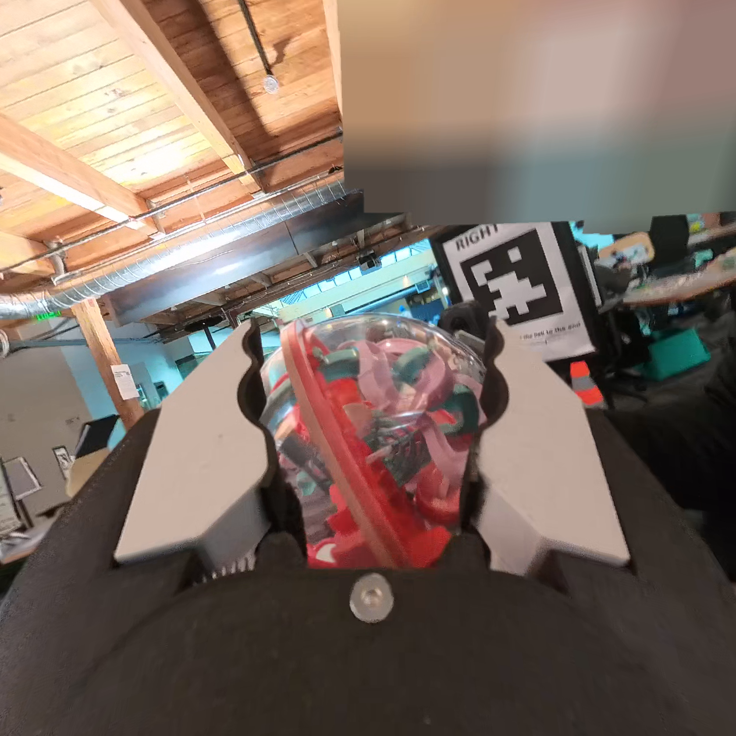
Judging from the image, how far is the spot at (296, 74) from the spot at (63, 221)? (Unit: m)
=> 2.90 m
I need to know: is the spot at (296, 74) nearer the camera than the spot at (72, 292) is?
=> Yes
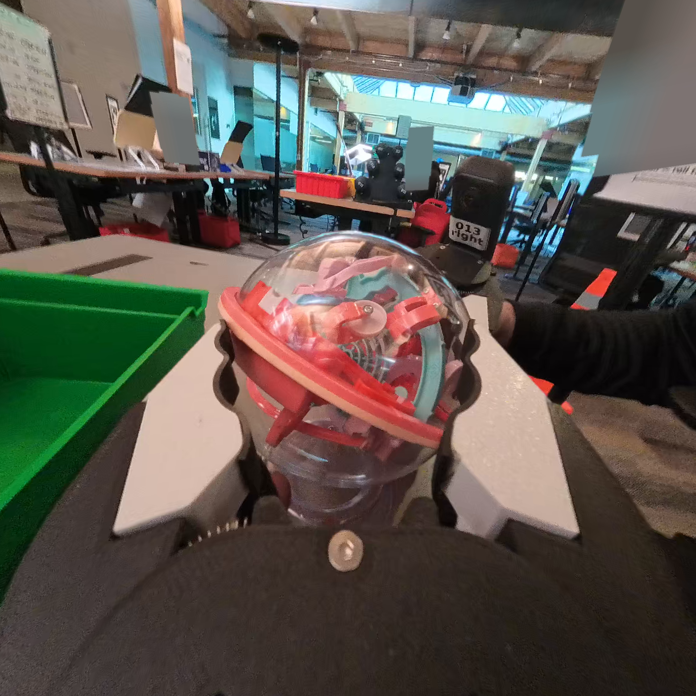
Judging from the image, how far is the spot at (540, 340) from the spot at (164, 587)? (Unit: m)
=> 0.40 m
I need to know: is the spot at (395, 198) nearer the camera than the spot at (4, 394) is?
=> No
